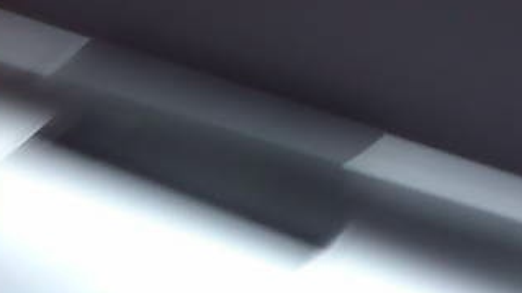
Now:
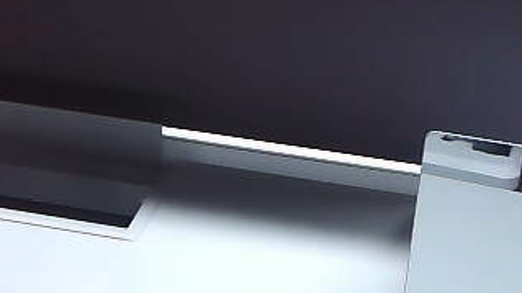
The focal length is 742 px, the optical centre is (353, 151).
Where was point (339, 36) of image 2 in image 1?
out of view
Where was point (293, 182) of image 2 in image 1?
[501, 230]
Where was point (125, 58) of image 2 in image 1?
[342, 71]
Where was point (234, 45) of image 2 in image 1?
[459, 76]
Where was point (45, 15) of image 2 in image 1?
[270, 19]
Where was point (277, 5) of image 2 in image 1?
[514, 41]
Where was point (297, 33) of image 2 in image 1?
out of view
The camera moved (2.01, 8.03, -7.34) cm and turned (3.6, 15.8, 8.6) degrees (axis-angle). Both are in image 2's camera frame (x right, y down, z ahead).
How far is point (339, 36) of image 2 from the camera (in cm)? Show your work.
Same point in image 1: out of view, so can't triangulate
Depth by eye ~ 70.5 cm
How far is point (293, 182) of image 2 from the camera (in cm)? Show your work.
Same point in image 1: (501, 230)
Lens distortion: small
With the camera's turn undone = (501, 230) rotated by (-3.6, -15.8, -8.6) degrees = (309, 268)
Shift in y = 268 - 182 = 86 px
Pixels from centre = 268 - 151 = 117 px
Depth = (focal length * move down - pixels from centre * move ahead) / shift = (742 * 8.03 - 117 * (-7.34)) / 86 = (5958.26 - (-858.78)) / 86 = 6817.04 / 86 = 79.3 cm
